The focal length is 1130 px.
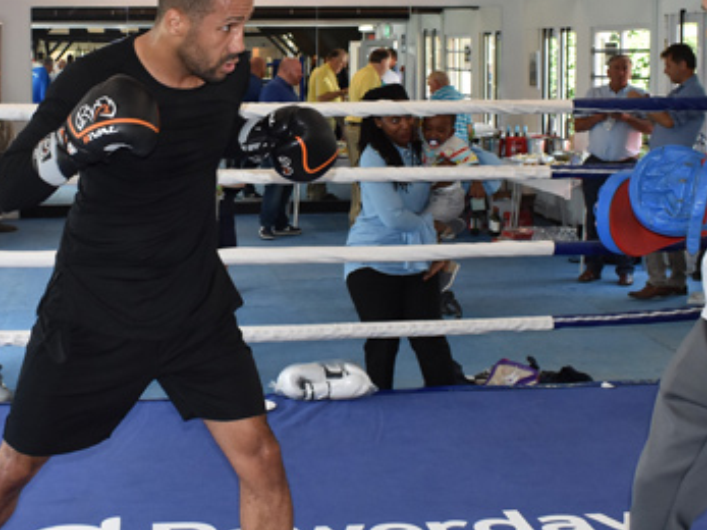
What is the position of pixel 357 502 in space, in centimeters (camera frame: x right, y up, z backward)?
(1, -53, -259)

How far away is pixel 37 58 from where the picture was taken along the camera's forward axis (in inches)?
386

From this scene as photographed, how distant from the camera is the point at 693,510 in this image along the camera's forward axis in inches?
73.9

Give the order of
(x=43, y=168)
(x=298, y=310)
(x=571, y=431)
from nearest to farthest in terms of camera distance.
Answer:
(x=43, y=168) < (x=571, y=431) < (x=298, y=310)

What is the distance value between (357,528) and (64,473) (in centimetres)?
73

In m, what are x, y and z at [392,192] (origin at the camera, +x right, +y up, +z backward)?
(0.12, 0.22, -3.47)

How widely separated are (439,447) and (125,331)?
1254mm

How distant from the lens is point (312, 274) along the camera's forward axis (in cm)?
772

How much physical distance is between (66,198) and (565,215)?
416cm

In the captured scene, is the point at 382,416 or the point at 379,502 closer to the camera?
the point at 379,502

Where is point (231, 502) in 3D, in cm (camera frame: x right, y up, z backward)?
(-28, -53, -256)

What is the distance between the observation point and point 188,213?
192 centimetres

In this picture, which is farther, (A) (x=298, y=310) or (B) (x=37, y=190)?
(A) (x=298, y=310)

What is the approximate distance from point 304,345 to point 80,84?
12.7 feet

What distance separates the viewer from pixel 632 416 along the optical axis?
320 centimetres

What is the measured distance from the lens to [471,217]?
30.6 ft

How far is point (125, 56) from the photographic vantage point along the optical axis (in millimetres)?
1864

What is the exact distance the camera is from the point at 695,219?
5.61 feet

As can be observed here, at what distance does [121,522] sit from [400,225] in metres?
1.42

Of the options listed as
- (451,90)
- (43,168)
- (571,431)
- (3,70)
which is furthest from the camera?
(3,70)

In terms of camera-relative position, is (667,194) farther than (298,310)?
No

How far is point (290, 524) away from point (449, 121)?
8.00 feet

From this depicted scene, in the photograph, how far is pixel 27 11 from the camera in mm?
9709
